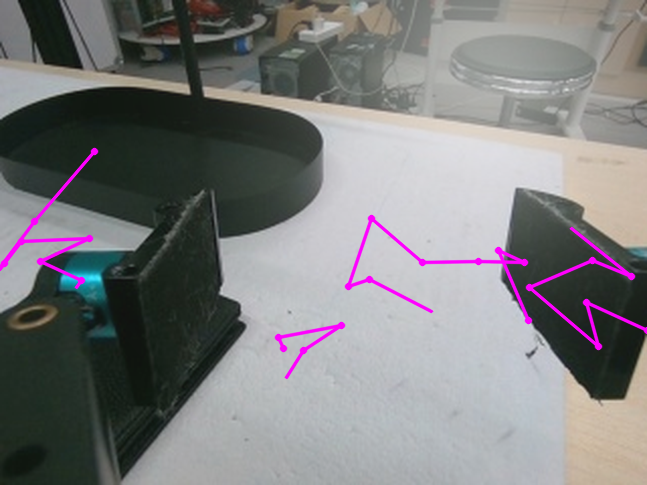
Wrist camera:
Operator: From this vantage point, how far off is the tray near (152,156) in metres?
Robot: The tray near (152,156) appears at a camera distance of 0.390 meters.
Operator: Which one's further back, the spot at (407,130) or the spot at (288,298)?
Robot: Of the spot at (407,130) and the spot at (288,298), the more remote from the camera is the spot at (407,130).
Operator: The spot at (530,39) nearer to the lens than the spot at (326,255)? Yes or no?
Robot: no
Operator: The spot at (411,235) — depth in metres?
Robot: The spot at (411,235) is at a depth of 0.295 meters.
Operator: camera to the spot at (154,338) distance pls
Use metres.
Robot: From the viewpoint of this photo, the spot at (154,338) is 0.075 meters away.
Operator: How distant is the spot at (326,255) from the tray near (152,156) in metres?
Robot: The real-world distance between the tray near (152,156) and the spot at (326,255) is approximately 0.207 meters.
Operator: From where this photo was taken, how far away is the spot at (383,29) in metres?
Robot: Looking through the camera, the spot at (383,29) is about 2.461 meters away.
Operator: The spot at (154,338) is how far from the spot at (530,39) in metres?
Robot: The distance from the spot at (530,39) to the spot at (154,338) is 1.267 meters.
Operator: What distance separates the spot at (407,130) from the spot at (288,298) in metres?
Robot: Between the spot at (407,130) and the spot at (288,298), the distance is 0.243 meters.
